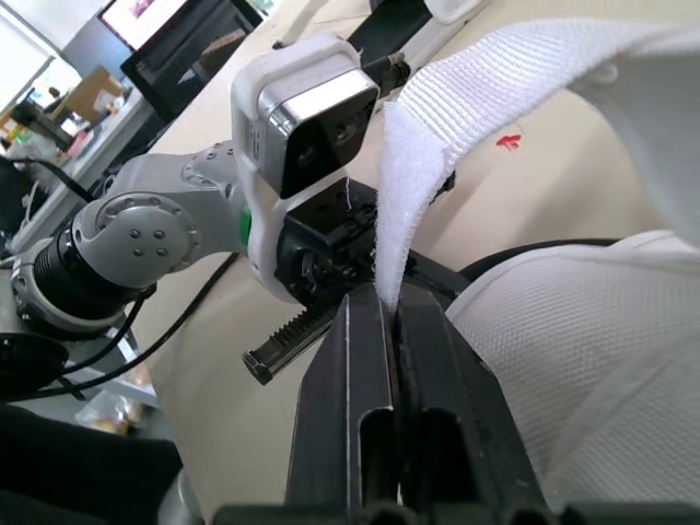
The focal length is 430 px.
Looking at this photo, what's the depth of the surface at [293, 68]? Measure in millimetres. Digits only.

143

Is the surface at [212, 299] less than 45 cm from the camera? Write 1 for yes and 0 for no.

1

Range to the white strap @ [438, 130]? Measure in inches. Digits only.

3

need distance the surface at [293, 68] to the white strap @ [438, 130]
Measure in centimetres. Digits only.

9

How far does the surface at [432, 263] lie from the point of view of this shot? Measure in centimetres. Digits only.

17

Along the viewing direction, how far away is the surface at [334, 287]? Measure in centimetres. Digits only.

18

